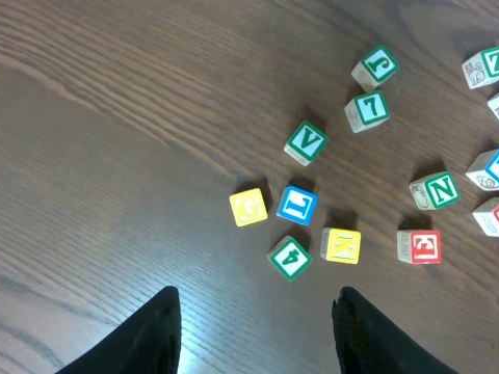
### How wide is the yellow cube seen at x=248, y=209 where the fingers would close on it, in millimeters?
30 millimeters or so.

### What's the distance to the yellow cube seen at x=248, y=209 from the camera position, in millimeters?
Depth: 319 millimeters.

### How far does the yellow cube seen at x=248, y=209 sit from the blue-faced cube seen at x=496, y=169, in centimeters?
Roughly 25 centimeters in a straight line.

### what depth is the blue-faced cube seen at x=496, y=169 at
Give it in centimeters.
Around 33 centimeters.

